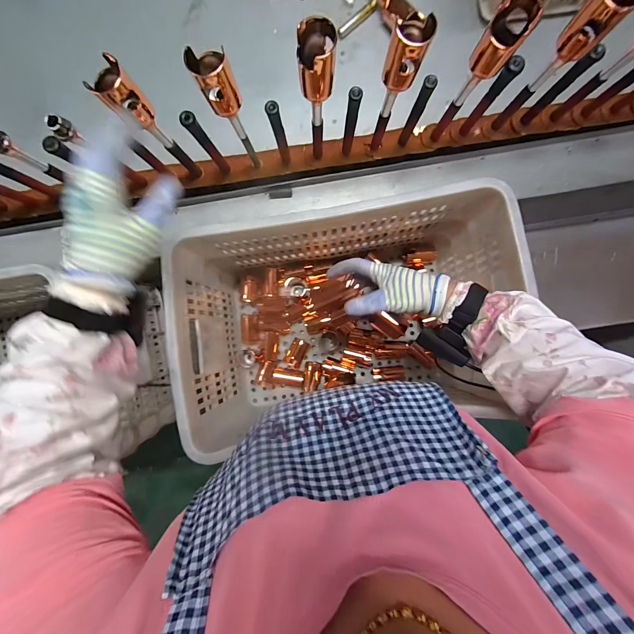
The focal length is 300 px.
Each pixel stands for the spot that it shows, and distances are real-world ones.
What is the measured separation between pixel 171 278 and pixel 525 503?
1.524 feet

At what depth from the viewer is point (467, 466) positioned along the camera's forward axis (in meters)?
0.232

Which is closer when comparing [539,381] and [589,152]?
[539,381]

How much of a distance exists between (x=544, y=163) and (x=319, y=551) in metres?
0.663

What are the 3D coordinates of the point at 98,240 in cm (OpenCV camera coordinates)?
(-21.0, -7.3, 28.5)

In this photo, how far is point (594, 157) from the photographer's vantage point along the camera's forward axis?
509 millimetres

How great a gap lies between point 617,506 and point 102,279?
44.9 cm

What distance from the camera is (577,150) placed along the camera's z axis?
518 mm

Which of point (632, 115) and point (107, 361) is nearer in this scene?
point (107, 361)

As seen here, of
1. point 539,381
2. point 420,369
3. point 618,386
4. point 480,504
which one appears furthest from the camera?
point 420,369

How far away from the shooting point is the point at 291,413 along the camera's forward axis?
30.2 cm

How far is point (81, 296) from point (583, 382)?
1.639ft

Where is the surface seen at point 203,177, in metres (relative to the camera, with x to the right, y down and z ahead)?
(-0.201, -0.246, 0.523)

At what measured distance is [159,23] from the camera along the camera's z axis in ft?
1.857

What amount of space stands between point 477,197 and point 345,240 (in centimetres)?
21.9

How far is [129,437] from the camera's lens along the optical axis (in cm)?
54.2

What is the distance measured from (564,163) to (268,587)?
2.331 ft

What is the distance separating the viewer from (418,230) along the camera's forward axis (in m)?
0.570

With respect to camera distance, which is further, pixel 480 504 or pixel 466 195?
pixel 466 195

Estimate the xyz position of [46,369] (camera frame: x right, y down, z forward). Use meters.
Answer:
(-0.242, 0.047, 0.265)

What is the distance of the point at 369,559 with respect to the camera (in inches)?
7.62

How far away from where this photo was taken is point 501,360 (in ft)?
1.161

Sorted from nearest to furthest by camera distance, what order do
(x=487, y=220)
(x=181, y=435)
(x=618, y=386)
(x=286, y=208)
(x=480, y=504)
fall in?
1. (x=480, y=504)
2. (x=618, y=386)
3. (x=181, y=435)
4. (x=487, y=220)
5. (x=286, y=208)
